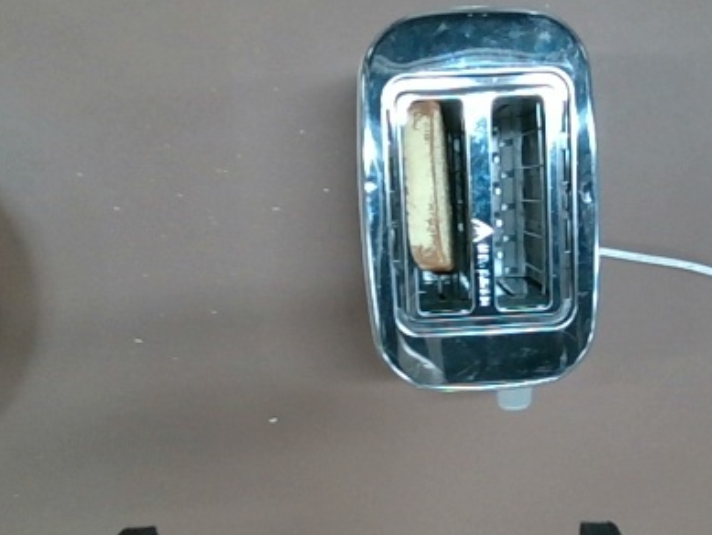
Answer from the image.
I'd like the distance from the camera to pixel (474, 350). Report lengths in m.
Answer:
Somewhere near 0.462 metres.
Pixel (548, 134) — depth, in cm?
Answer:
It's about 44.6 centimetres away.
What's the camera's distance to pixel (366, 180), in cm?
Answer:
Approximately 45.9 centimetres.
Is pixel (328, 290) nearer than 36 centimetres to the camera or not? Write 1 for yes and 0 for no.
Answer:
0
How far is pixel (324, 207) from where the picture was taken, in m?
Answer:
Close to 0.640 metres.
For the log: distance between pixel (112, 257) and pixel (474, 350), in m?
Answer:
About 0.362 metres.
